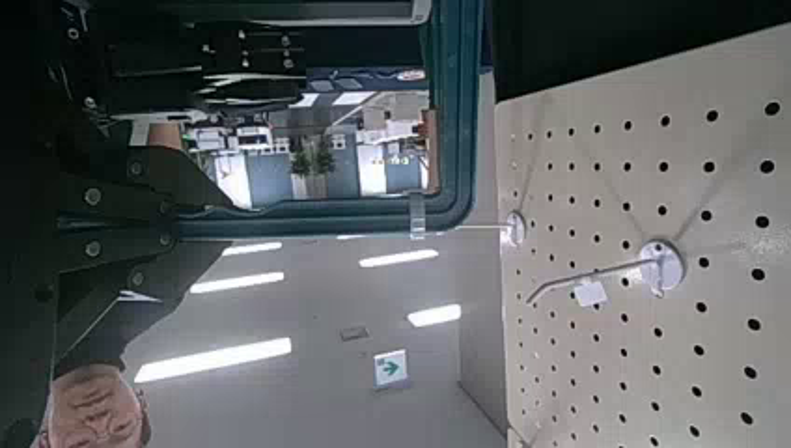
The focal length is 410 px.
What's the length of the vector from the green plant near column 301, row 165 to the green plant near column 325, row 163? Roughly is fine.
33cm.

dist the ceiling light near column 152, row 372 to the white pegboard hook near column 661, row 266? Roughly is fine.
375cm.

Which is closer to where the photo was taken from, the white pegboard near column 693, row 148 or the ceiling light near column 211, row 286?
The white pegboard.

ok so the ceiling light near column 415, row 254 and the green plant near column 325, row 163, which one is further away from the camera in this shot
The green plant.

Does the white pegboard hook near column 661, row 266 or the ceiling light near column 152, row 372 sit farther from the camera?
The ceiling light.

